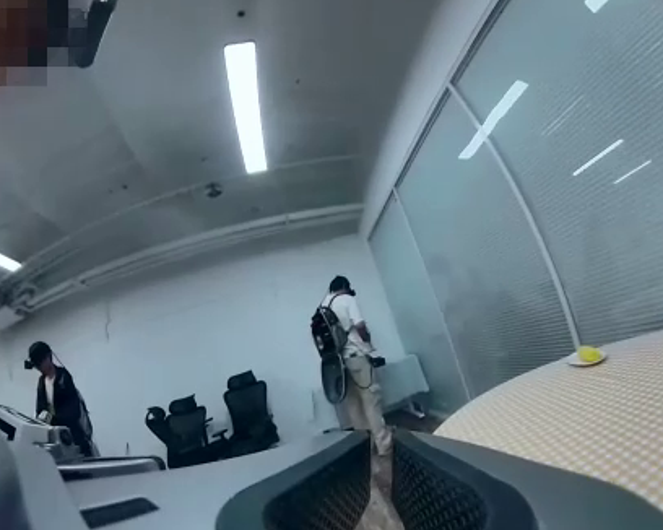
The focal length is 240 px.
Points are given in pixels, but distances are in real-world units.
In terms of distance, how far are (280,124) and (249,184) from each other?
810 millimetres

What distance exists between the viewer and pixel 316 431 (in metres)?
2.41

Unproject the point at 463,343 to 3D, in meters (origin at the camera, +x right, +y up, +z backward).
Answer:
(0.985, -0.573, -1.598)

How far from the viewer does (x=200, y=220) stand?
11.196 ft

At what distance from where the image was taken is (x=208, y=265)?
3.21 m

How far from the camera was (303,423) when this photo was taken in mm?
2451

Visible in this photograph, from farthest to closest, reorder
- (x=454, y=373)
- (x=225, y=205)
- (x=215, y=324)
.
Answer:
(x=225, y=205) → (x=215, y=324) → (x=454, y=373)

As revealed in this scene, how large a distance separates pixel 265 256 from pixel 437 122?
8.203 ft

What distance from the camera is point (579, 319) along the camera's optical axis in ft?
2.42

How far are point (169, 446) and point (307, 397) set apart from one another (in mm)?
1548

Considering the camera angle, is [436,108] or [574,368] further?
[436,108]

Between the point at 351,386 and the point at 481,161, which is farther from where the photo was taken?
the point at 351,386

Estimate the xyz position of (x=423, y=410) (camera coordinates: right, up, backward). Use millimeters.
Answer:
(1028, -1675, -2383)

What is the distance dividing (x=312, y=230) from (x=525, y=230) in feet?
9.00

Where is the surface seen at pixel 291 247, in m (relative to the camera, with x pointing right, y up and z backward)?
(-0.526, 0.229, -3.336)

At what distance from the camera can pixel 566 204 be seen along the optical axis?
2.528ft

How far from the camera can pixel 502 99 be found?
3.228 feet

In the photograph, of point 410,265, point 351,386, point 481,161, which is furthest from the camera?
point 410,265

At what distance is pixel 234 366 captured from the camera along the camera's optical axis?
270.5cm

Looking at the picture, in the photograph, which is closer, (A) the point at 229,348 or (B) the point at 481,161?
(B) the point at 481,161

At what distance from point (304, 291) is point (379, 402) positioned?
64.51 inches

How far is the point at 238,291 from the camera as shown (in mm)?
3077

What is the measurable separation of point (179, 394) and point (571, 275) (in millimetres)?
3701
